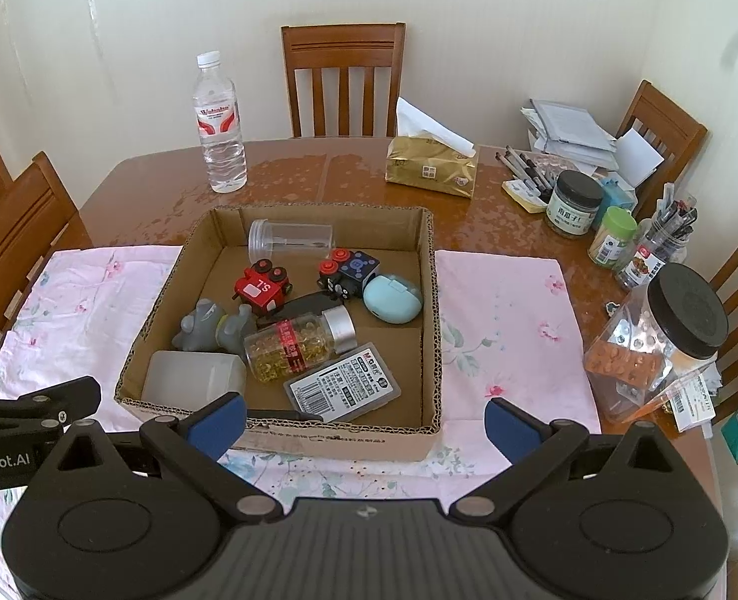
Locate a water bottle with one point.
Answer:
[220,130]

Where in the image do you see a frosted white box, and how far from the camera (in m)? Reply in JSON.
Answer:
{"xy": [193, 376], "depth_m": 0.276}

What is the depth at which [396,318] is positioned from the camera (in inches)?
13.77

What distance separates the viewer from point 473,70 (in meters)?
1.06

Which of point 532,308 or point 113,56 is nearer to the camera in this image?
point 532,308

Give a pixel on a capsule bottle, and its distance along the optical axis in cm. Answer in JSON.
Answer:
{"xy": [300, 344], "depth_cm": 29.4}

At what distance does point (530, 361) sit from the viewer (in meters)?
0.35

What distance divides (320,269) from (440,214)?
213 millimetres

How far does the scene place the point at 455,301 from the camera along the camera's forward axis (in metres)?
0.40

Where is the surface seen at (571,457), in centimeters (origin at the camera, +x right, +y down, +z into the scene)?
(4.7, 3.6, 7.1)

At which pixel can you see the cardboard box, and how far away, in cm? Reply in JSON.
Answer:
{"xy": [429, 319], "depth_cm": 31.0}

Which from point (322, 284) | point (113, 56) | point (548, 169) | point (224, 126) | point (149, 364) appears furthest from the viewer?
point (113, 56)

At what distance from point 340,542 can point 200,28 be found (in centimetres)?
139.7

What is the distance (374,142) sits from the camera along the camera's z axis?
62.7 centimetres

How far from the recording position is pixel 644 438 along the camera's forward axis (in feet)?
0.23

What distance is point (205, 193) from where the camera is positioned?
53.4 cm

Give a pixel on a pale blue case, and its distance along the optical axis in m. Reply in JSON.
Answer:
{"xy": [393, 299], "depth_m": 0.354}

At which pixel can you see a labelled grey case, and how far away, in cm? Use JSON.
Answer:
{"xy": [342, 384], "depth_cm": 30.6}

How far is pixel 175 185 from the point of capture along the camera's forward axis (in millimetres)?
556

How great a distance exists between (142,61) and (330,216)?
123.3cm

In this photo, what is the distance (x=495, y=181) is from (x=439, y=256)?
0.22m

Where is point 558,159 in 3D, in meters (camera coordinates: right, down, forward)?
(0.360, -0.269, 0.604)
